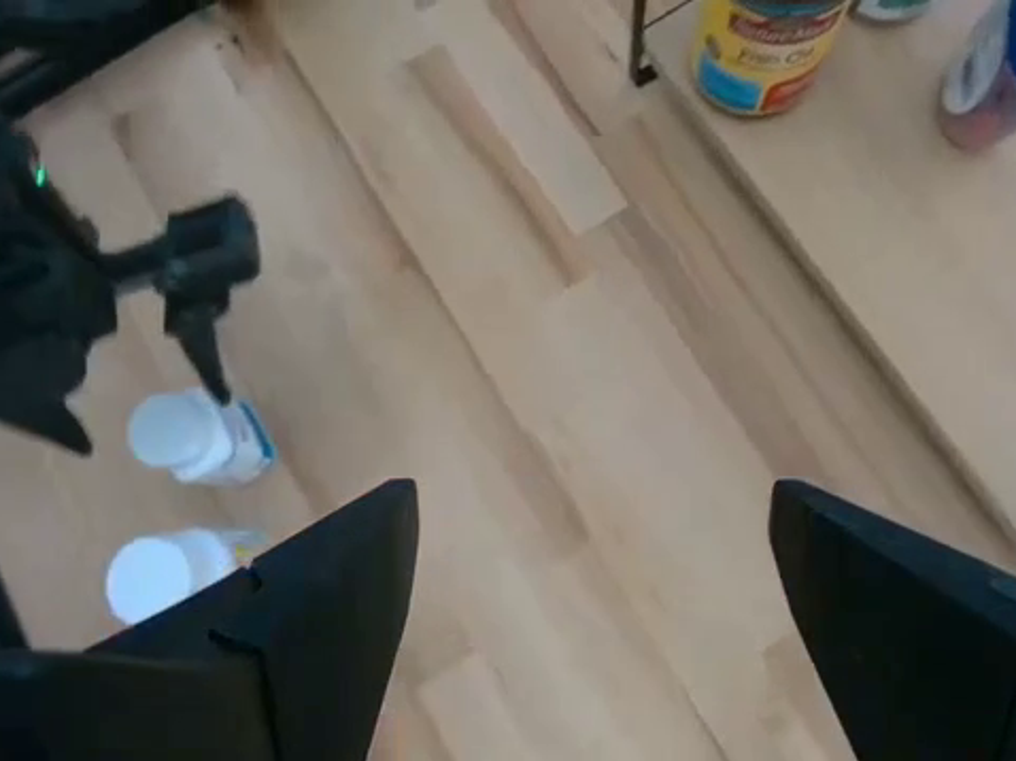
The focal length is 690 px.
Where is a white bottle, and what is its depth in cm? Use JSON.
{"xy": [194, 436], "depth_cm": 36.0}
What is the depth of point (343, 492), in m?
0.428
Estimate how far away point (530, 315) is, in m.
0.438
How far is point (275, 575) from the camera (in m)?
0.071
